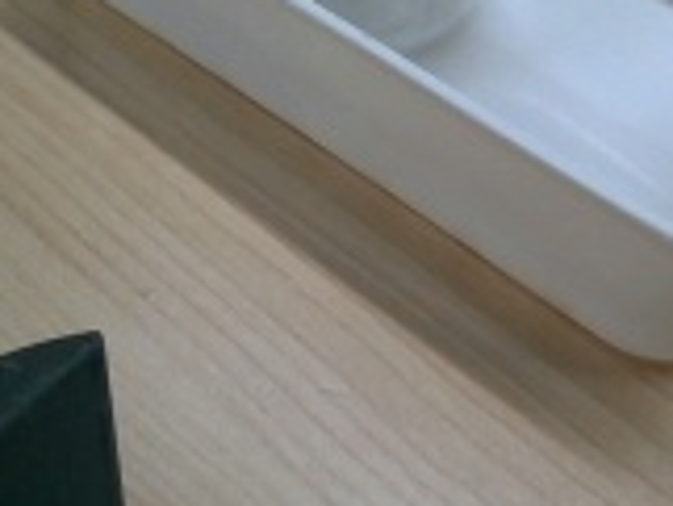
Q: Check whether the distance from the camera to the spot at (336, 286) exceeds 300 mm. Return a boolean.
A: False
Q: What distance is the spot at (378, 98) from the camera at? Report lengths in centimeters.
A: 18.4 cm.
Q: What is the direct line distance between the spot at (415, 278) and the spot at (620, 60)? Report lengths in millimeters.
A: Roughly 95 mm.
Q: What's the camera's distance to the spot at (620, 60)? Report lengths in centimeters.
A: Estimated at 24.8 cm.
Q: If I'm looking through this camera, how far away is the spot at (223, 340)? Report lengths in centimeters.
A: Approximately 19.6 cm.
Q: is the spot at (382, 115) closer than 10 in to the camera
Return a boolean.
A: True
